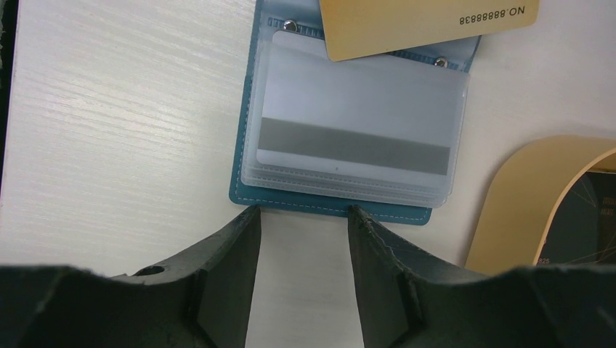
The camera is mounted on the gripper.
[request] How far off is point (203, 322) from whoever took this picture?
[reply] Looks like 2.6 in.
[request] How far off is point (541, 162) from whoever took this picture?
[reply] Looks like 5.7 in.
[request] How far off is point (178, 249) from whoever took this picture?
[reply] Looks like 5.9 in.
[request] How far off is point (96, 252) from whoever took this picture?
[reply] Looks like 5.7 in.
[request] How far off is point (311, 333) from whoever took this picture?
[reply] Looks like 7.0 in.
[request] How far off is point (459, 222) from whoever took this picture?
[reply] Looks like 6.9 in.
